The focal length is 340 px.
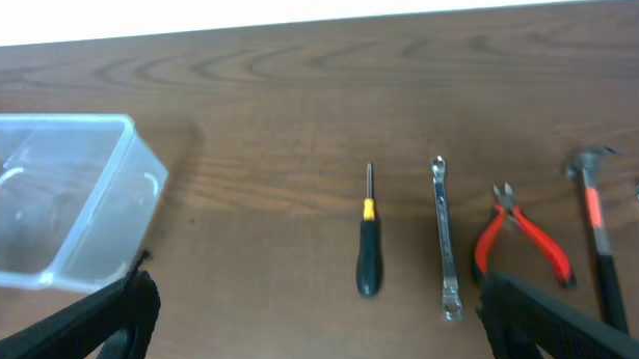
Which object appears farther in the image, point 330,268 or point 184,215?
point 184,215

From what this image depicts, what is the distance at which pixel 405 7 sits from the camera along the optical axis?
1.685 ft

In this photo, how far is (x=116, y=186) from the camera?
0.34 meters

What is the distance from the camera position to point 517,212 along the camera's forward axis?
32.6 centimetres

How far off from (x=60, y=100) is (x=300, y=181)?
18.67 inches

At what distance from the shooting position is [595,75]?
0.40 metres

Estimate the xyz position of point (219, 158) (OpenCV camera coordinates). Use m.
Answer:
(-0.130, -0.028, 0.438)

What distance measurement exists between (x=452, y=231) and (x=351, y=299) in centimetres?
12.0

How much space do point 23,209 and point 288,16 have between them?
48.3 cm

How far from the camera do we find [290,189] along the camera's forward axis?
0.40 meters

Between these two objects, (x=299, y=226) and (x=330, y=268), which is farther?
(x=299, y=226)

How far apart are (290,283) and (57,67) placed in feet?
2.05

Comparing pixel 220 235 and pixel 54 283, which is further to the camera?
pixel 220 235

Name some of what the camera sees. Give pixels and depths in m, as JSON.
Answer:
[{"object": "screwdriver", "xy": [368, 250], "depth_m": 0.325}]

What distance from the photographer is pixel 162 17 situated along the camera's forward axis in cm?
58.7

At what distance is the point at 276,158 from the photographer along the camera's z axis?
422mm

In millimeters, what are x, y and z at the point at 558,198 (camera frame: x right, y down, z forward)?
(238, 19, 335)

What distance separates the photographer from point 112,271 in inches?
14.05
